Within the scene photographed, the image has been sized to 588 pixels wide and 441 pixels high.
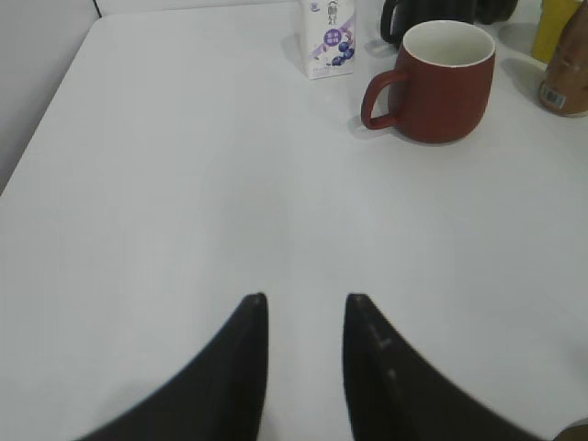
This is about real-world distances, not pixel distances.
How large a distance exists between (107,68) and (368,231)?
38.9 cm

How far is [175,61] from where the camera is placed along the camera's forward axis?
0.55 meters

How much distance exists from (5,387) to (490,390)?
11.94 inches

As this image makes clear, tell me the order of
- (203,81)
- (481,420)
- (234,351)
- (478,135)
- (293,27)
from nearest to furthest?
1. (481,420)
2. (234,351)
3. (478,135)
4. (203,81)
5. (293,27)

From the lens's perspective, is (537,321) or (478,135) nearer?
(537,321)

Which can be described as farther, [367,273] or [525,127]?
[525,127]

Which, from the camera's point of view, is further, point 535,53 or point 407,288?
point 535,53

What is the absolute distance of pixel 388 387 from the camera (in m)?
0.07

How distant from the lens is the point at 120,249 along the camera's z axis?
362 millimetres

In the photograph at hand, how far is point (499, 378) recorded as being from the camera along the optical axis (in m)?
0.28

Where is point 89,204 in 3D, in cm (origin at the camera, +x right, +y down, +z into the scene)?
(-17.9, 0.0, 39.7)

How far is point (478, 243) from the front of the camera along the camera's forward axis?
1.135 feet

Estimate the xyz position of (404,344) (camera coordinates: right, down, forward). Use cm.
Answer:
(2.2, 2.8, 9.1)

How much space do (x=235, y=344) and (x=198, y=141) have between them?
1.242 ft

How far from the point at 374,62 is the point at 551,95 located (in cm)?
18.7

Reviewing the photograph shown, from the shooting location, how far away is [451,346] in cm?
29.3

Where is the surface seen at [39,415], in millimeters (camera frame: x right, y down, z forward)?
(-155, 129, 278)

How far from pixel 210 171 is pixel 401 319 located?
0.21 metres

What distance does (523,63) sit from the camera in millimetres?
510

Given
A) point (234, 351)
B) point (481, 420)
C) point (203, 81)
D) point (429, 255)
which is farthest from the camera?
point (203, 81)

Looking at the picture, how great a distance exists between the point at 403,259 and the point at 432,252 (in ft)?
0.07

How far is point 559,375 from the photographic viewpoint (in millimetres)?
278

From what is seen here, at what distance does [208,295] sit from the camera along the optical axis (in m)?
0.33
